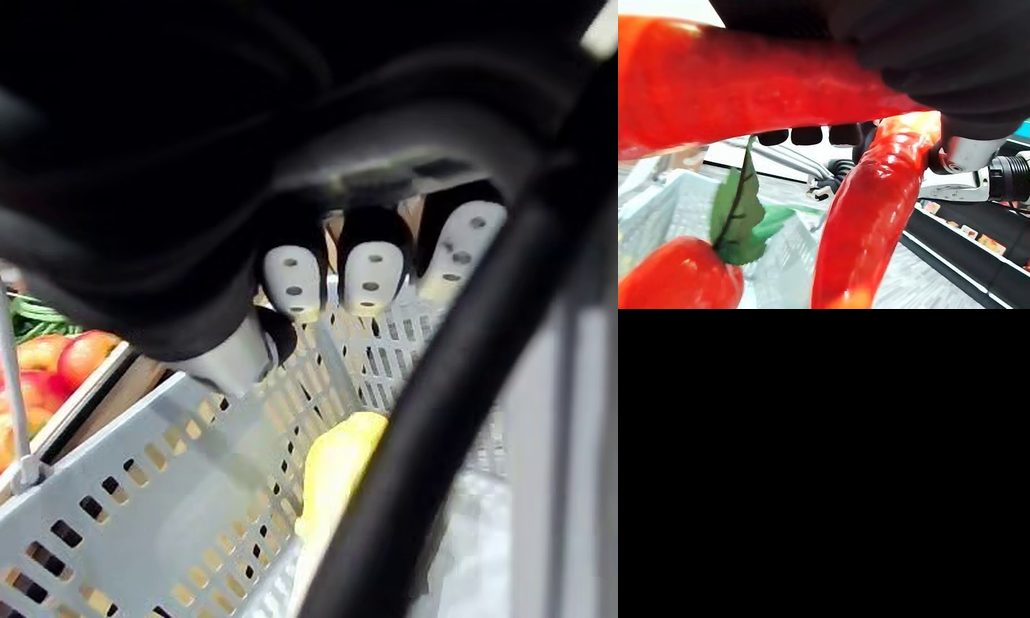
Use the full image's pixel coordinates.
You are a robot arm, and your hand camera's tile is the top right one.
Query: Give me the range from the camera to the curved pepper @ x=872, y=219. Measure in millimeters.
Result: 121 millimeters
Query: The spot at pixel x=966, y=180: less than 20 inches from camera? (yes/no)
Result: yes
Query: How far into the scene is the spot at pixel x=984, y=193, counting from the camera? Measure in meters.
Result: 0.256 meters
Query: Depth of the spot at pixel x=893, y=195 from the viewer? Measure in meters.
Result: 0.130 meters
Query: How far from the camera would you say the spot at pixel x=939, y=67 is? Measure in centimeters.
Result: 5.2 centimeters
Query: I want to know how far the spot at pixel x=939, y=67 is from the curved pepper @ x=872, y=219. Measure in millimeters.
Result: 92 millimeters
